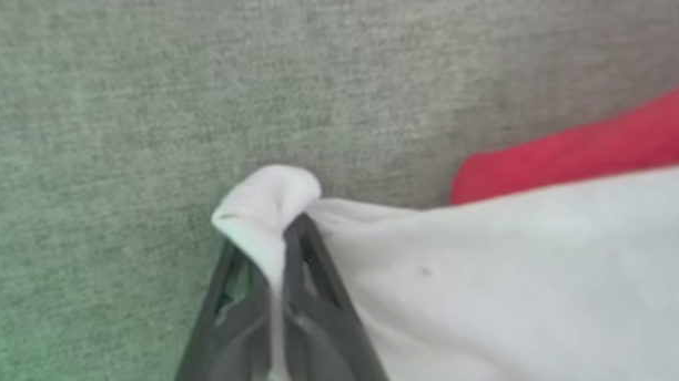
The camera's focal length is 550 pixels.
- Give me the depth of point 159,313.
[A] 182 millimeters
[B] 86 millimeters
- B
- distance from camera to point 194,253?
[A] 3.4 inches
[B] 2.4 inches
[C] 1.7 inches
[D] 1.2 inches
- A
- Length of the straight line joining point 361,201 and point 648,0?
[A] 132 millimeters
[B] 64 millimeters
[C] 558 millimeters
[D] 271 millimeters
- B
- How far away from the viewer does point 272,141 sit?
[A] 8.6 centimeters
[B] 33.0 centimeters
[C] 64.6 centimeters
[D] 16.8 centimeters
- A
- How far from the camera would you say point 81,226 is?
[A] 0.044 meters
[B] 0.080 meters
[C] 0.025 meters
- B
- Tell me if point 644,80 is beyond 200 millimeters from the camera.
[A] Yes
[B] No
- B
